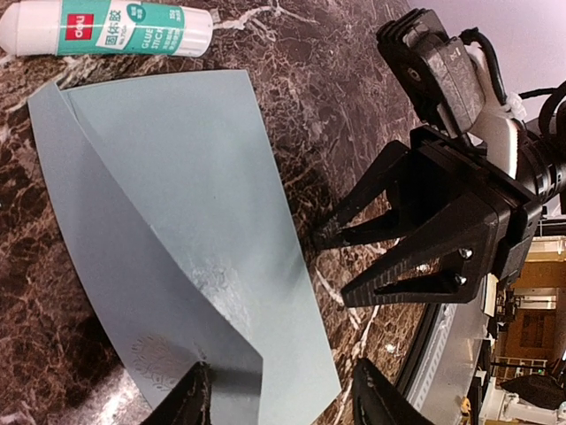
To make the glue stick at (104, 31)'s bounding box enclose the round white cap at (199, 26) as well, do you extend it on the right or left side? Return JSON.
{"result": "right"}
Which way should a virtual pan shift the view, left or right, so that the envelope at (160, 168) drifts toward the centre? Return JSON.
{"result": "left"}
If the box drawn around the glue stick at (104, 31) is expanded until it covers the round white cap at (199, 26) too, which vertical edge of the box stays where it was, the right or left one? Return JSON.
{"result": "left"}
